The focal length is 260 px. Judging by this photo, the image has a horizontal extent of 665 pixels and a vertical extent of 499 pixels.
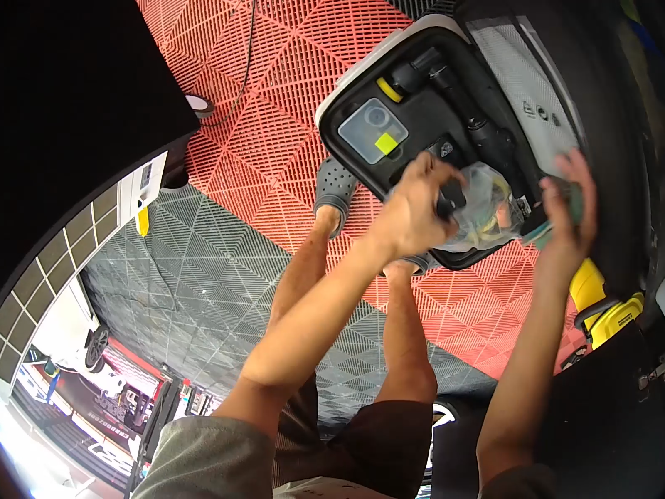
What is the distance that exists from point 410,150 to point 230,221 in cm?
71.3

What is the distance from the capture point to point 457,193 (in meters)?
0.258

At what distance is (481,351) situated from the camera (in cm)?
112.9

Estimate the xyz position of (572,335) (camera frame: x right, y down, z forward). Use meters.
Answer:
(1.420, 0.500, 0.937)

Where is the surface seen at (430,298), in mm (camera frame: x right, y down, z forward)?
(380, 191, 932)

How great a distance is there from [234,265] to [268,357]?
33.56 inches

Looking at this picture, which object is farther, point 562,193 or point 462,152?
point 462,152

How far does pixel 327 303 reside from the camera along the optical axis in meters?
0.255

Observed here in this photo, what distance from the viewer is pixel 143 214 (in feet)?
2.947

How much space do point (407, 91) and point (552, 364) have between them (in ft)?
1.263

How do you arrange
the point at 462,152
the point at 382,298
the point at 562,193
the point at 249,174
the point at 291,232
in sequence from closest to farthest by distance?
1. the point at 562,193
2. the point at 462,152
3. the point at 249,174
4. the point at 291,232
5. the point at 382,298

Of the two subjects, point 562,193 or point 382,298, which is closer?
point 562,193

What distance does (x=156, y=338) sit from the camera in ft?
6.989

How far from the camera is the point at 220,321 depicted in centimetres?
137.4

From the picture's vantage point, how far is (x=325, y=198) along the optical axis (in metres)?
0.667

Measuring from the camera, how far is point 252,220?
2.787 ft

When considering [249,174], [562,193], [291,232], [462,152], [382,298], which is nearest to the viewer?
[562,193]

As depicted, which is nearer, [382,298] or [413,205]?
[413,205]

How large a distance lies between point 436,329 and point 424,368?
0.644 meters

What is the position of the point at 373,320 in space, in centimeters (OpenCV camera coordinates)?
(17.7, 30.9, 107.4)

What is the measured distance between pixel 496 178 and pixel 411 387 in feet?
1.335

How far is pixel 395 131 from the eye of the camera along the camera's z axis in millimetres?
332

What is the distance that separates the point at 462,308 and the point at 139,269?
1786mm
